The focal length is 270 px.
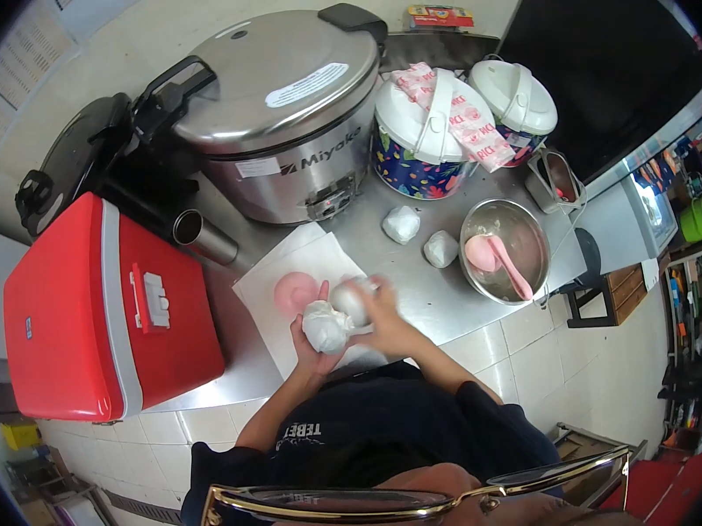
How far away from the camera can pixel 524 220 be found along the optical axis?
0.534 m

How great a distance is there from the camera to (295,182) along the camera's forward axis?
0.544 m

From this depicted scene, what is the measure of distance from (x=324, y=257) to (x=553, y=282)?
2.042 feet

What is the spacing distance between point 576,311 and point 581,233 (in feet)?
1.824

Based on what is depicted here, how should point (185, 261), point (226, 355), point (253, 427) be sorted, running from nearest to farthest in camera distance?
point (253, 427), point (185, 261), point (226, 355)

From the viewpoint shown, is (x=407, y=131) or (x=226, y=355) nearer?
(x=407, y=131)

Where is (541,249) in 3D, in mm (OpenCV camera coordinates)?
(438, -32, 513)

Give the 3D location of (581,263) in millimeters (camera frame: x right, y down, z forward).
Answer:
(687, -1, 592)

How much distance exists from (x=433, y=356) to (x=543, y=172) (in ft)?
1.859

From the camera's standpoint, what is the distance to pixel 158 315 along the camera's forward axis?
326 millimetres

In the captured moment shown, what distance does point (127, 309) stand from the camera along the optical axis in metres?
0.268

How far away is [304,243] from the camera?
1.974 ft

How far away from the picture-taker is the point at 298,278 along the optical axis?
0.543 m

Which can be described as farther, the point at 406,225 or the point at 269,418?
the point at 406,225

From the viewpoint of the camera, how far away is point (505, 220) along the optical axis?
57.1 centimetres

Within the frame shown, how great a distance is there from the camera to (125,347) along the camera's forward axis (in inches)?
9.71

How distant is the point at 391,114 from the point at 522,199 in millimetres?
465

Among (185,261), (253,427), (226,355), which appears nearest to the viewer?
(253,427)

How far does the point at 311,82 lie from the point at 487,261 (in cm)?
48.9

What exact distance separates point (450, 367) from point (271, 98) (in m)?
0.444

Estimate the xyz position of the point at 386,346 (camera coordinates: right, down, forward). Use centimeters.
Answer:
(5.2, 12.3, 38.6)

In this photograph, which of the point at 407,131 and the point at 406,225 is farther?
the point at 406,225

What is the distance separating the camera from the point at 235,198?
0.527 m
